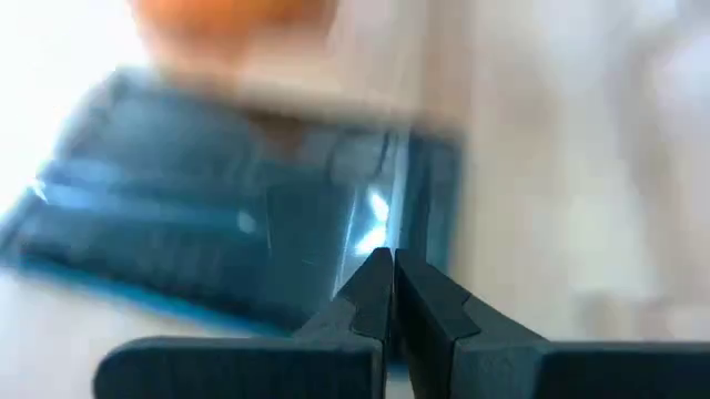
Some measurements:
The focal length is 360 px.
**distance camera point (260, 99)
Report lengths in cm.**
19.5

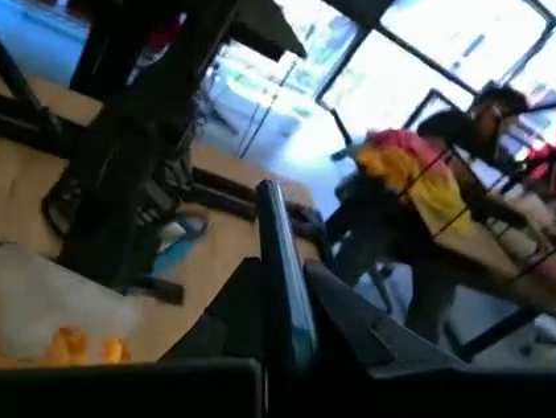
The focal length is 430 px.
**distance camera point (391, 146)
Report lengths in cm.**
137.2

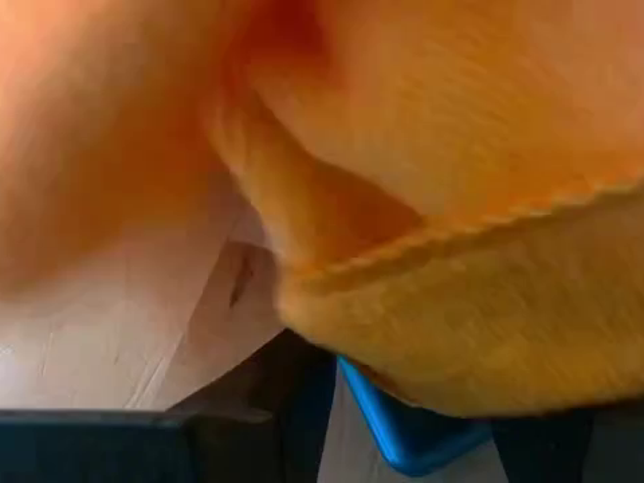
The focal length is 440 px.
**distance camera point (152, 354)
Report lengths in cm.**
11.0

